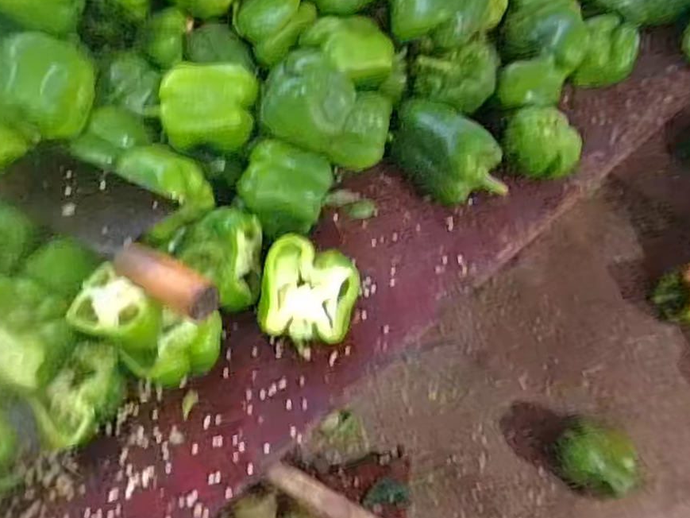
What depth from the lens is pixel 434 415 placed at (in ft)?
2.836

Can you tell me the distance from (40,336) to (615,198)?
3.268 feet

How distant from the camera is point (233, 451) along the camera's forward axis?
50.1 cm

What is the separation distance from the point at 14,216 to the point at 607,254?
957mm

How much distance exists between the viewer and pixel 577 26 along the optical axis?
2.457 feet

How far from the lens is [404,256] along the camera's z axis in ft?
2.074

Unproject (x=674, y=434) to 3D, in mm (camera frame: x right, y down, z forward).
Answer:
(458, 243, 876)

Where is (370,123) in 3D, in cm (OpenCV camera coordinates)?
(2.7, -14.6, 64.2)

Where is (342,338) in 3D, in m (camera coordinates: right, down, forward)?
(-0.003, 0.071, 0.543)

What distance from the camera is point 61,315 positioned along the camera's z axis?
0.484 meters

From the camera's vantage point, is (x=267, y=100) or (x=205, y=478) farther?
(x=267, y=100)

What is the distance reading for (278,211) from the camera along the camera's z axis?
22.76 inches

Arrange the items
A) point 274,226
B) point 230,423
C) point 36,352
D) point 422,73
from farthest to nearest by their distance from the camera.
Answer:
point 422,73 → point 274,226 → point 230,423 → point 36,352

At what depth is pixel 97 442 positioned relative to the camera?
496 millimetres

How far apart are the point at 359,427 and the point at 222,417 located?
35.5cm

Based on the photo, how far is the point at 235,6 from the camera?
63.9 centimetres

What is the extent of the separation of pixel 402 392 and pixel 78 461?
0.491 meters

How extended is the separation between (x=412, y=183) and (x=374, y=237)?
0.079 m

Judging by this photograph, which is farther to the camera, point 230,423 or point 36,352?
point 230,423

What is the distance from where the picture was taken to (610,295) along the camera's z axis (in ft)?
3.214

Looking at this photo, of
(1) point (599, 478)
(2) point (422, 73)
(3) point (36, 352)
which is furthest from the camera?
(1) point (599, 478)

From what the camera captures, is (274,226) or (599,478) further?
(599,478)

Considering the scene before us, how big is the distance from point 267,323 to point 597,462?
0.493m
